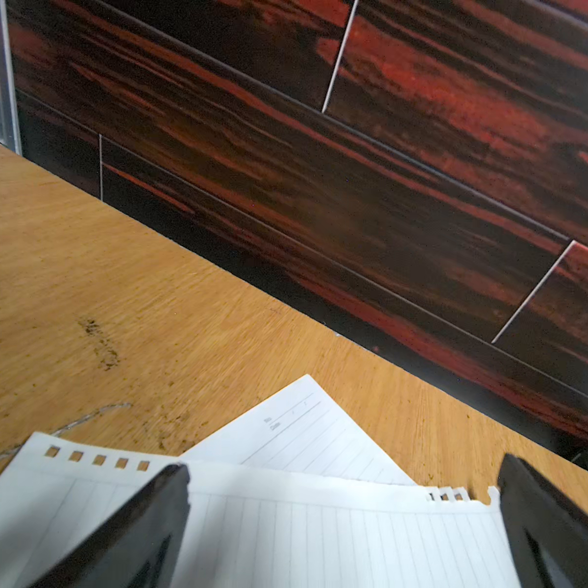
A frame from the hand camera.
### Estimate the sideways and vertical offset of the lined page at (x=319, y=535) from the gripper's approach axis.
0.8 centimetres to the left / 8.5 centimetres down

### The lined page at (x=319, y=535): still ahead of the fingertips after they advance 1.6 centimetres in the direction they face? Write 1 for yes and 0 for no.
1

